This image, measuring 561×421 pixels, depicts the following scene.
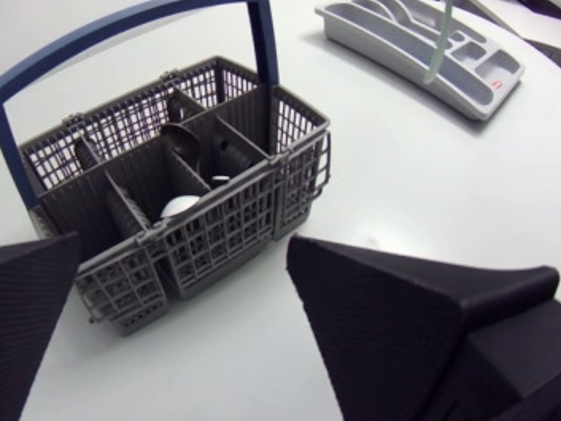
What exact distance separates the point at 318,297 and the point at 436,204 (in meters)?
0.324

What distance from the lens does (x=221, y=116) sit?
286 mm

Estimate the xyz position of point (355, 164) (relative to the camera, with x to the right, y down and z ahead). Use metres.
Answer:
(0.088, -0.051, 0.412)

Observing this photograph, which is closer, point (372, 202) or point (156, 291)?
point (156, 291)

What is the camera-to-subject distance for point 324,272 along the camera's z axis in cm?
10.1

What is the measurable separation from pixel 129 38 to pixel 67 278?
0.683 metres

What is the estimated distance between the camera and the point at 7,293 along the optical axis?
0.200 feet

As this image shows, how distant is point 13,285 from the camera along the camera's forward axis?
64 mm

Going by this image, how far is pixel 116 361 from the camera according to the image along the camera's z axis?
256 mm

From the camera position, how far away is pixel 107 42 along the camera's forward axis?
22.72 inches

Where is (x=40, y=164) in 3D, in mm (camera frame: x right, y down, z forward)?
(-200, -34, 252)

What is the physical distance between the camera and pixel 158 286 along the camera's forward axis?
0.242 metres

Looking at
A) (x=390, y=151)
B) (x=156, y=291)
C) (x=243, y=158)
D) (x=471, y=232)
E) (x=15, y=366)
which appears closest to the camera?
(x=15, y=366)

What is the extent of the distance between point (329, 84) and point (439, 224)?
270mm

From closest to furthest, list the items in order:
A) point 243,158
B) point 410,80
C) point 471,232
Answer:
1. point 243,158
2. point 471,232
3. point 410,80

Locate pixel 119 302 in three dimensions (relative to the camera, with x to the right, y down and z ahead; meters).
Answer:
(-0.106, 0.067, 0.225)

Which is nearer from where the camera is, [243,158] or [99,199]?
[99,199]

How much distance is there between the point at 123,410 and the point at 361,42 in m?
0.601

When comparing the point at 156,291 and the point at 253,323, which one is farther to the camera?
the point at 253,323

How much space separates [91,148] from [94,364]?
182mm

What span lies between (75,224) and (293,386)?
21.1cm

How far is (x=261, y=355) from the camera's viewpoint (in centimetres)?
27.5

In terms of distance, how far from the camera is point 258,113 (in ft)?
1.021
